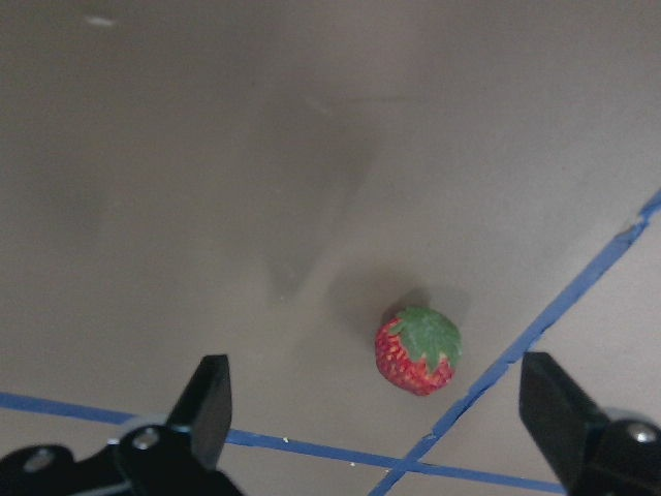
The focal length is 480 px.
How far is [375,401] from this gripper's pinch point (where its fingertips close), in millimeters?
79

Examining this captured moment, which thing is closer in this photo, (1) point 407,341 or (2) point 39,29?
(2) point 39,29

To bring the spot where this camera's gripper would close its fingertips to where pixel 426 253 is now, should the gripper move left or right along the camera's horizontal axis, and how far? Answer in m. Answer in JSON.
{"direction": "right", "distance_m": 0.020}

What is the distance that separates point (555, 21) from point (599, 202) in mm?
69

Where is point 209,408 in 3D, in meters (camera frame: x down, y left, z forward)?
(0.041, 0.033, 0.123)

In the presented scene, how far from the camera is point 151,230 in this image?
16.0 centimetres

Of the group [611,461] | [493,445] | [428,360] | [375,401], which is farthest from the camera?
[493,445]

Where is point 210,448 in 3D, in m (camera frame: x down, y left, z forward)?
(0.052, 0.033, 0.123)

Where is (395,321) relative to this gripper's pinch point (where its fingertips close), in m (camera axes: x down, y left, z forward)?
(-0.010, -0.010, 0.024)

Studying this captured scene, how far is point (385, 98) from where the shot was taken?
0.460 feet

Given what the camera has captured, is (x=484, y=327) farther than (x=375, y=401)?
No

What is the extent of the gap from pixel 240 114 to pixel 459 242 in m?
0.089

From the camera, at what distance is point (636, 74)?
0.144 metres

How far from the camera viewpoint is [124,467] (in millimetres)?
91

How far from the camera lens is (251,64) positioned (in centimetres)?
13.1

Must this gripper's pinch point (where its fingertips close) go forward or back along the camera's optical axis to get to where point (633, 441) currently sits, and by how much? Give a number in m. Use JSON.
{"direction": "back", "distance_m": 0.064}

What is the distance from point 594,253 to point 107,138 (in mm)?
175

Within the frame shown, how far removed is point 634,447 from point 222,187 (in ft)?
0.412

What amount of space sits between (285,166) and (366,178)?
26mm

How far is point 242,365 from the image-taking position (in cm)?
20.4

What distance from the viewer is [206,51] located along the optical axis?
0.421 feet

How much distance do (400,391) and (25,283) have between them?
16.0 cm

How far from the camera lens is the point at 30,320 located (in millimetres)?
178

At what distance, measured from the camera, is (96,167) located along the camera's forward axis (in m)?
0.145

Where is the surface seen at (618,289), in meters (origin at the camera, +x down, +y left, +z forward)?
(0.018, -0.116, 0.200)

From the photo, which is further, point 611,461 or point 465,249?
point 465,249

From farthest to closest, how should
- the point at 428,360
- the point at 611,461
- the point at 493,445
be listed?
the point at 493,445 → the point at 428,360 → the point at 611,461
